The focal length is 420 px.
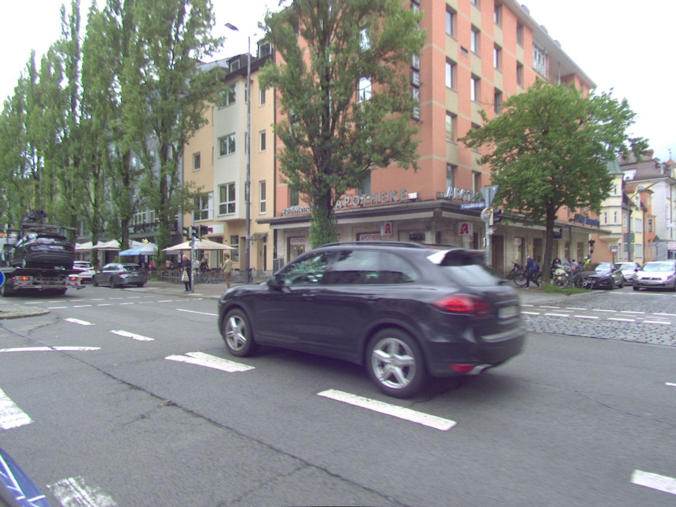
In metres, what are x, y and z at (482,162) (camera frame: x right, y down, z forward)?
(7.97, -4.92, 23.29)

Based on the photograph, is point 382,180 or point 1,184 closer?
point 382,180

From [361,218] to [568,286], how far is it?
19927mm

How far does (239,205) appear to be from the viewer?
3253 cm

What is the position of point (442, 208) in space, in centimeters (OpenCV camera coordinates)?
(504, -214, 2039)

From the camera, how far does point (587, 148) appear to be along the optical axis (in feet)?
52.8

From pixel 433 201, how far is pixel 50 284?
16.7m

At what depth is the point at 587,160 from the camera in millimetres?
16005

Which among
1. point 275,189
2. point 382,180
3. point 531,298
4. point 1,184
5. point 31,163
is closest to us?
point 531,298

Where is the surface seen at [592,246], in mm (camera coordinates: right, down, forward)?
(25488, -715, 42350)

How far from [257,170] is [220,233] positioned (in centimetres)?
703

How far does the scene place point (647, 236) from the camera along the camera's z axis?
60.3 metres

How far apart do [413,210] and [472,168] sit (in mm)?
6368

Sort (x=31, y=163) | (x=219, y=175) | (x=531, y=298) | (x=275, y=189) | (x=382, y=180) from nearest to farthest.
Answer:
(x=531, y=298)
(x=382, y=180)
(x=275, y=189)
(x=219, y=175)
(x=31, y=163)

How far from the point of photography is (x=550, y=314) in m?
3.72

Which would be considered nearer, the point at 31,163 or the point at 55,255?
the point at 55,255

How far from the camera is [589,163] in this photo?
16.5 metres

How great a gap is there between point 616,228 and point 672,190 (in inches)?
1384

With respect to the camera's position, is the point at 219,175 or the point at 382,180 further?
the point at 219,175

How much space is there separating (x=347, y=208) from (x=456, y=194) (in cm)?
737

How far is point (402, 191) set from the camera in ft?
70.9

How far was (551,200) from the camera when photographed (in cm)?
1905

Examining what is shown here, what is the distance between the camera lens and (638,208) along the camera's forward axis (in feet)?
188
